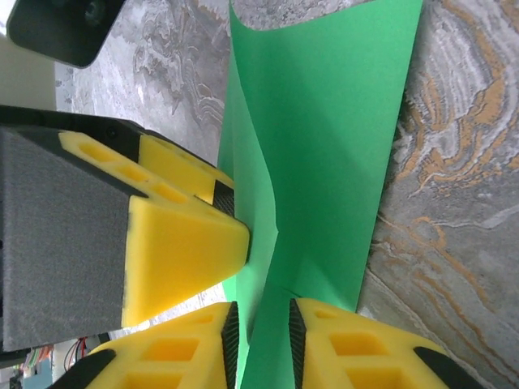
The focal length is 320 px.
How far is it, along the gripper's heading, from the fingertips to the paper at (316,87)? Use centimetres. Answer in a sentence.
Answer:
In the pointing direction, the distance still to close between the jaws and the paper at (316,87) is 4.2 centimetres.
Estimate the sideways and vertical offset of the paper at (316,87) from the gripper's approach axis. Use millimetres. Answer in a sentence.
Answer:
To center the paper at (316,87) on the tool axis, the gripper moves 18 millimetres right and 59 millimetres up.
